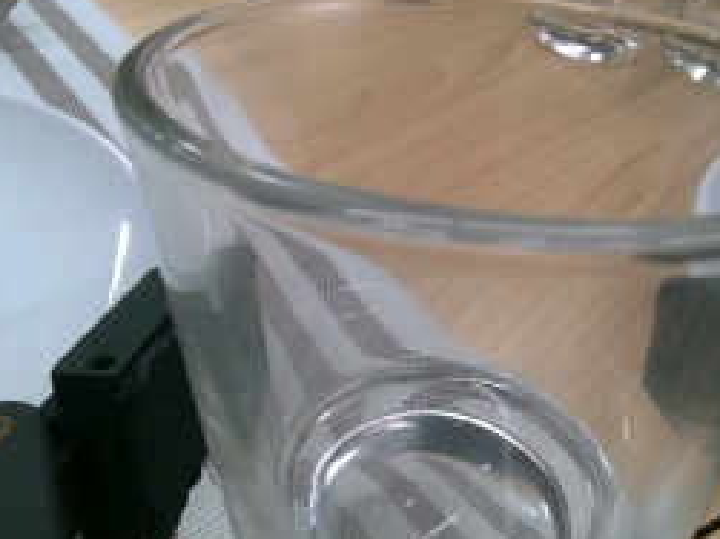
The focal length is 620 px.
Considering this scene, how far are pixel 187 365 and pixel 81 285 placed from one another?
10.1 centimetres

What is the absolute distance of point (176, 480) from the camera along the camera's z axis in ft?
0.262

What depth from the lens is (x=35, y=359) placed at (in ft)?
0.506

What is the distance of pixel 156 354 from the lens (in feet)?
0.244

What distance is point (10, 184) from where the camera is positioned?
19.3 centimetres

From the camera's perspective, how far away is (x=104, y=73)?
0.837 ft

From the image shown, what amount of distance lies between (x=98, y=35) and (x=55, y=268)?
0.148 metres

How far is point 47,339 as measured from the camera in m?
0.158

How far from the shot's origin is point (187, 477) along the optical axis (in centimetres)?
8.4

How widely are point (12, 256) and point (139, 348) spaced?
127 mm

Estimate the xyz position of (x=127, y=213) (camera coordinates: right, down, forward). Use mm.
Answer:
(-64, -16, 177)

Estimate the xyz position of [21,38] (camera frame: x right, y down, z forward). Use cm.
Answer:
(-14.3, -9.8, 26.8)

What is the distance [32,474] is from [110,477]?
0.013 m

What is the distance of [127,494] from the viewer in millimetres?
72

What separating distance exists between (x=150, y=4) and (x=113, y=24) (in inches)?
1.04

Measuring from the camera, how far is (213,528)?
13.2 cm

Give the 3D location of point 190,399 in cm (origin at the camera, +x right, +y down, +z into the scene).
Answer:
(-2.2, 1.7, 8.3)
